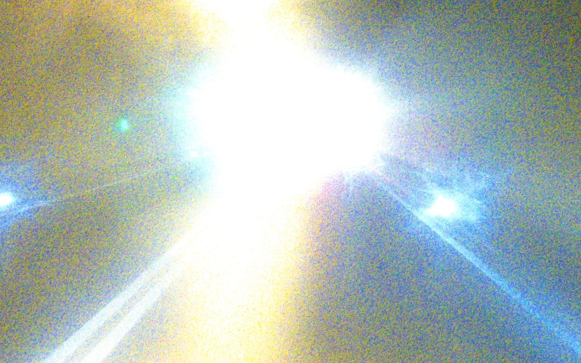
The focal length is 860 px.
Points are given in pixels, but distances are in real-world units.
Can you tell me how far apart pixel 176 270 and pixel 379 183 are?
53.3 ft

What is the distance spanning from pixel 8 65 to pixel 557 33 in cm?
1246

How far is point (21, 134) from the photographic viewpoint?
2043 centimetres

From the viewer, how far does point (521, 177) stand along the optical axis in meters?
14.9

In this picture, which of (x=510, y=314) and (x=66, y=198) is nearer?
(x=510, y=314)

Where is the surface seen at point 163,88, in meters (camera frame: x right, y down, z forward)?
(-5.66, -3.99, 38.61)

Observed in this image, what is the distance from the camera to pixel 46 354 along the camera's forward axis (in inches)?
241

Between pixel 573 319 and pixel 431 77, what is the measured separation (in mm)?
19593

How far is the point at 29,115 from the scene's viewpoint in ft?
69.0

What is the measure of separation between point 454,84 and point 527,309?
1494 cm

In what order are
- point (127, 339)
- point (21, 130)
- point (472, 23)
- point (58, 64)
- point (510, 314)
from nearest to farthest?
point (127, 339)
point (510, 314)
point (472, 23)
point (21, 130)
point (58, 64)

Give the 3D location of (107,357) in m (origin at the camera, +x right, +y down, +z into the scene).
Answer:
(-1.26, 1.15, 6.09)

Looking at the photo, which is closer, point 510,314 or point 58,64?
point 510,314

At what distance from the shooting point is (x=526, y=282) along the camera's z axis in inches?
332

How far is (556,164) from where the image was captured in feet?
40.8

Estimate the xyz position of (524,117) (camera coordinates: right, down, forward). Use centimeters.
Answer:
(410, -107, 1489)

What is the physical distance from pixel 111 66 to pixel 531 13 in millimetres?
17937

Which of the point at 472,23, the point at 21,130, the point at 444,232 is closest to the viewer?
the point at 444,232

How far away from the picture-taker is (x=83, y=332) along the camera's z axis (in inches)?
261

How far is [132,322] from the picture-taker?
696 centimetres

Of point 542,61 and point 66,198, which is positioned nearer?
point 542,61

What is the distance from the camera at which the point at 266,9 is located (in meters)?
26.3

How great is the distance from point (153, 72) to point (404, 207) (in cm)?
1950
